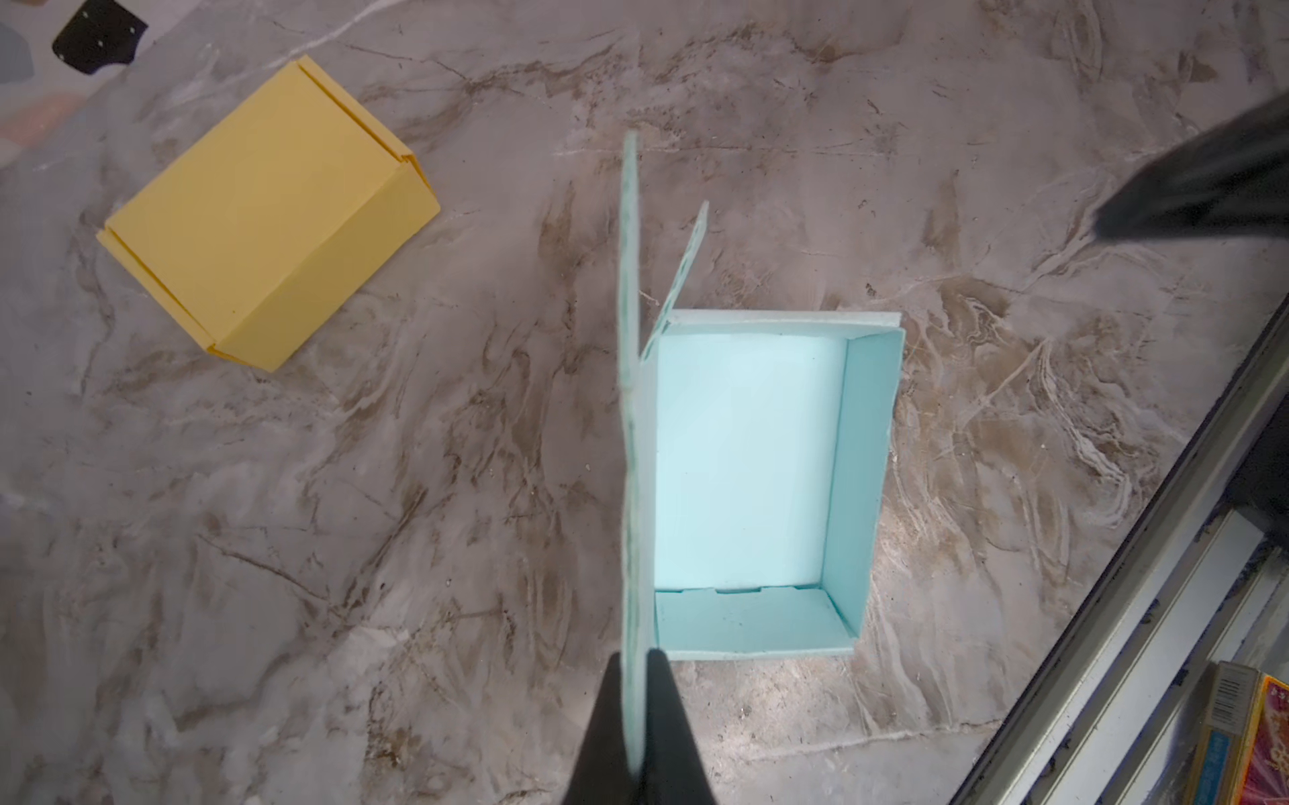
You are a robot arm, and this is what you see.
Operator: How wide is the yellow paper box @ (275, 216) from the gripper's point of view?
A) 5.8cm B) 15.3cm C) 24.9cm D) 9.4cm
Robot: B
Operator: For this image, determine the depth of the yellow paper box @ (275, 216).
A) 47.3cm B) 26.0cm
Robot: B
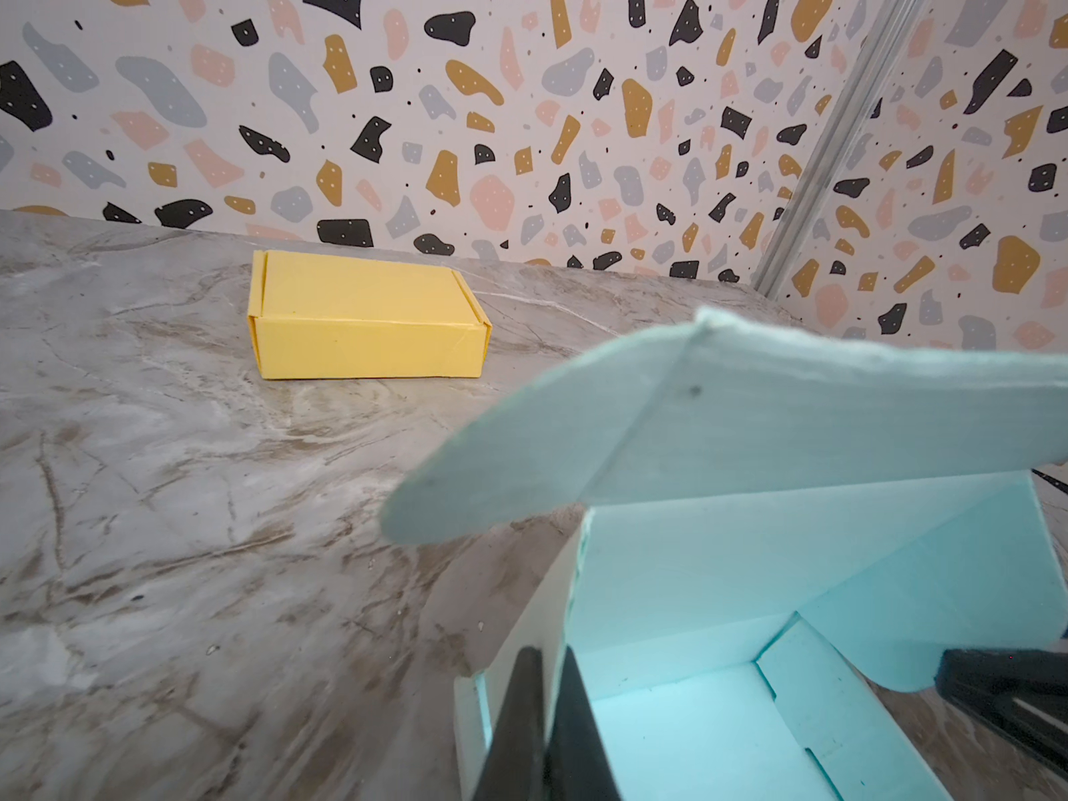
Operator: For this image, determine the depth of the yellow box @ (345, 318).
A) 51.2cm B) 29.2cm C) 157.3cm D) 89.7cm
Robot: B
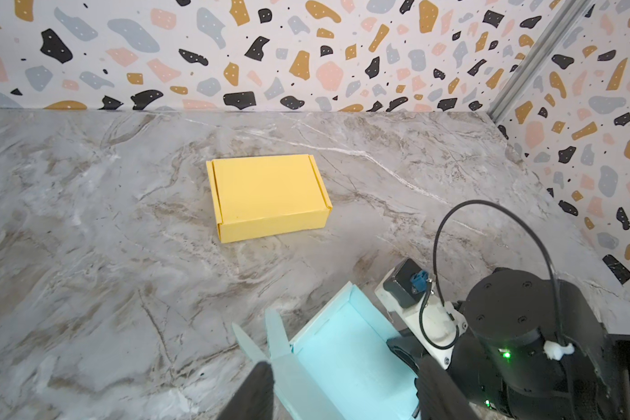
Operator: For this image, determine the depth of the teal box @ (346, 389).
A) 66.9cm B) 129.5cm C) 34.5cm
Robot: C
